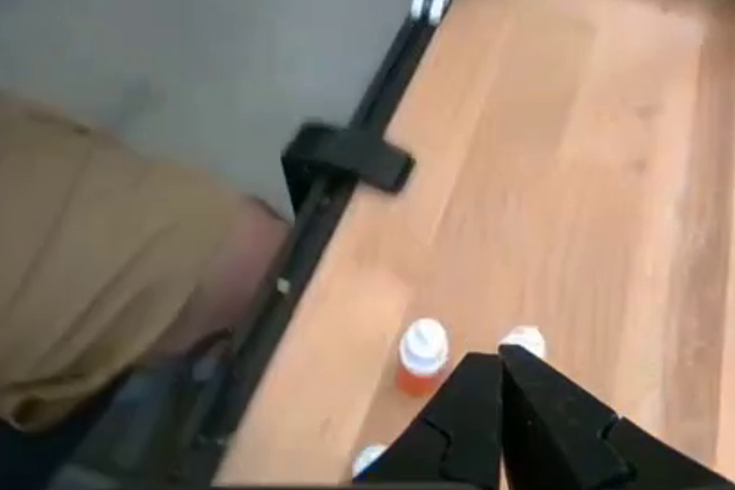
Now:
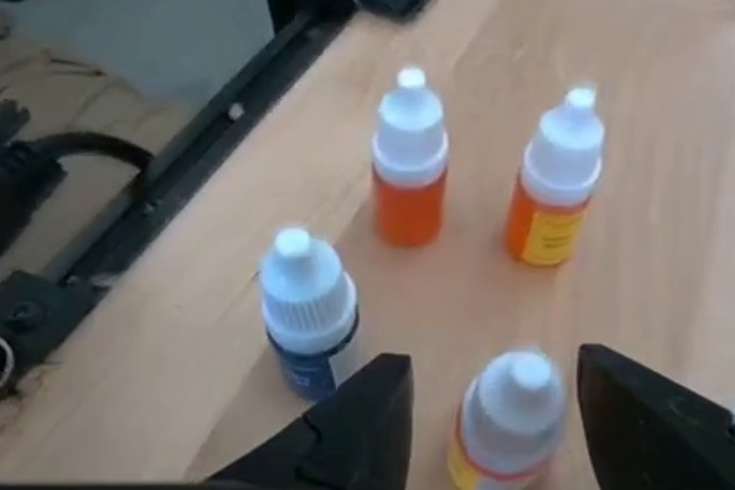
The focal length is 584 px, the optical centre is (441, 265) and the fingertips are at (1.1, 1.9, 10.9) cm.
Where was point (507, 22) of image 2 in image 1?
[470, 187]
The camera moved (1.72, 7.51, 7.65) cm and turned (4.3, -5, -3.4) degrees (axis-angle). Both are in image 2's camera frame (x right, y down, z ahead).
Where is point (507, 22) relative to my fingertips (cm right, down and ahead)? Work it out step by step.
Same point in image 1: (470, 187)
Lens distortion: small
Corrected for the turn = (470, 187) rotated by (-4.3, 5, 3.4) degrees = (524, 234)
Shift in y = 234 - 22 = 212 px
Pixels from centre = 234 - 265 = -31 px
Depth = (focal length * move down - pixels from centre * move ahead) / shift = (584 * 7.51 - (-31) * 7.65) / 212 = (4385.84 - (-237.15)) / 212 = 4622.99 / 212 = 21.8 cm
Right of the camera = (x - centre x) * depth / focal length = (507 - 441) * 21.8 / 584 = 2.5 cm
Down from the camera = (y - centre y) * depth / focal length = (22 - 265) * 21.8 / 584 = -9.1 cm
Offset = (right, down, depth) - fingertips = (2.5, -9.1, 21.8) - (1.1, 1.9, 10.9) = (1.4, -11.0, 10.9) cm
If I closed now, would that point be between the fingertips? no
